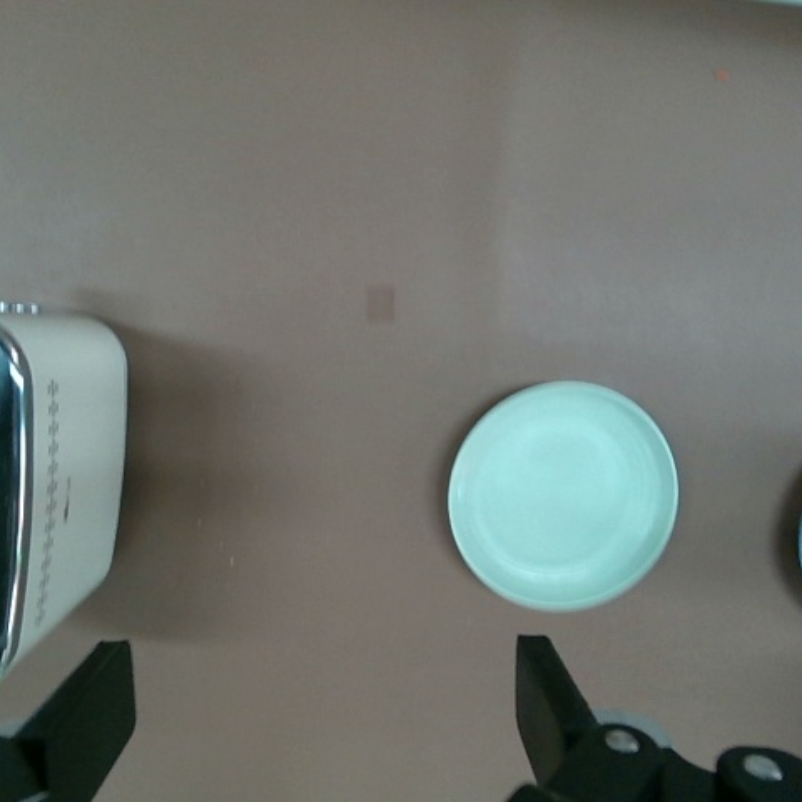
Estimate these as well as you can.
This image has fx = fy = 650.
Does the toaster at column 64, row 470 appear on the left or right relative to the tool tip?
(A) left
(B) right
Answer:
A
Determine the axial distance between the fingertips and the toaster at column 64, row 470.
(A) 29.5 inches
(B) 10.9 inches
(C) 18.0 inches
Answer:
B
